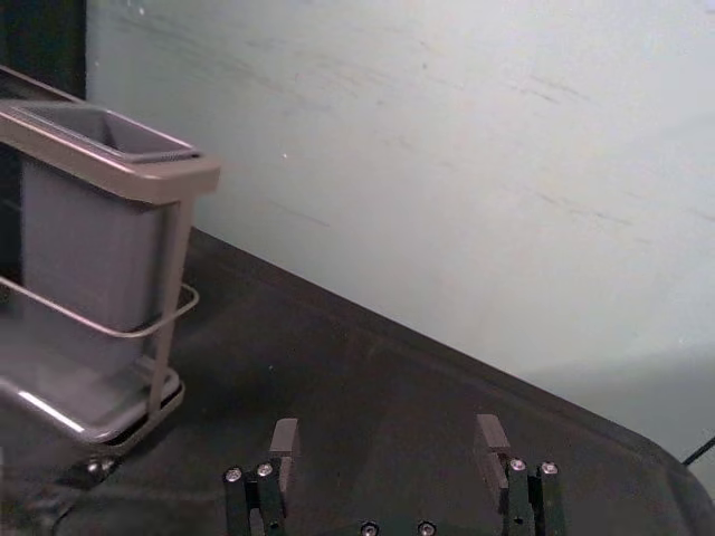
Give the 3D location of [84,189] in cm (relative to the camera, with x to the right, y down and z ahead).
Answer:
(-11.6, -3.4, 18.6)

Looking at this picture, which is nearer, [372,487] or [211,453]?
[211,453]

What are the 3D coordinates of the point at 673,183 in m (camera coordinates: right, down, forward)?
(0.436, -0.118, 0.600)

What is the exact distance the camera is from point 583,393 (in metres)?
0.742

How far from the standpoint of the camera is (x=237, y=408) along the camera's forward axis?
0.299 m

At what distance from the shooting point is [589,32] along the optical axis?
1.871 feet

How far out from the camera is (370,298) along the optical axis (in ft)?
2.625

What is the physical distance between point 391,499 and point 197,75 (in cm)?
74.1

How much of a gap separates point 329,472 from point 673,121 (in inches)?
24.38

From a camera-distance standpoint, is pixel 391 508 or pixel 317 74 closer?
pixel 391 508

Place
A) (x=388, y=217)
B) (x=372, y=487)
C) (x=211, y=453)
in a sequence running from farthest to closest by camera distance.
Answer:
1. (x=388, y=217)
2. (x=372, y=487)
3. (x=211, y=453)

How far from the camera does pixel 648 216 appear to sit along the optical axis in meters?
0.622

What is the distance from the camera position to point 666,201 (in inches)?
24.01

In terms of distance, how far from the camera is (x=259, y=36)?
70.2 centimetres

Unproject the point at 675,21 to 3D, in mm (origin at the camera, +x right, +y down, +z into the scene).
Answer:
(394, -306, 541)

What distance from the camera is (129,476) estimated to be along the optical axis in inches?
9.14

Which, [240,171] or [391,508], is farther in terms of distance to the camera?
[240,171]

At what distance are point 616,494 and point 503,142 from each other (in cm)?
47.4

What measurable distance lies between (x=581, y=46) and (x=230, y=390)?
1.989 ft

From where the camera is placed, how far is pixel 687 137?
0.578 metres

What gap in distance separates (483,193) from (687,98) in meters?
0.280

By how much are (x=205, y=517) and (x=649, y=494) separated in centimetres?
35.2

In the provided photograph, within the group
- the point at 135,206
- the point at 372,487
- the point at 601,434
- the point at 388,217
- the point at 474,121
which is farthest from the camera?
the point at 388,217
